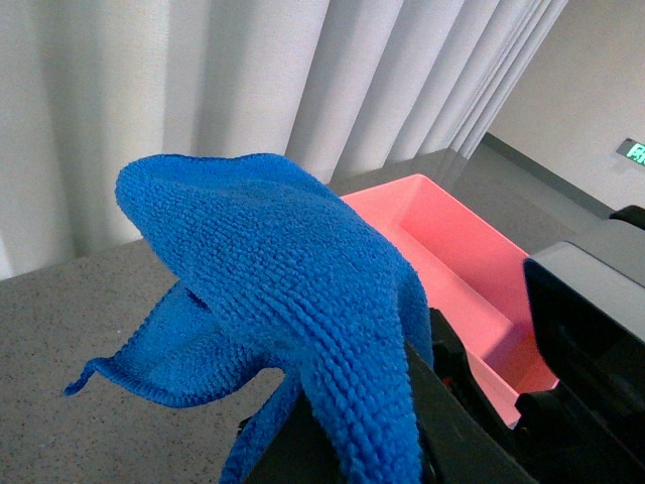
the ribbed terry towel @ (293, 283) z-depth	76 millimeters.
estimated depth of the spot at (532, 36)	977 millimeters.
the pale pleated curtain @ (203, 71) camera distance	444 millimeters.
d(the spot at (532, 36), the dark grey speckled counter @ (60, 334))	1142 millimeters.
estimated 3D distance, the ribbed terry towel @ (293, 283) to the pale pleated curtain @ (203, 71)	439 millimeters.
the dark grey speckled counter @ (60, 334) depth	404 millimeters.
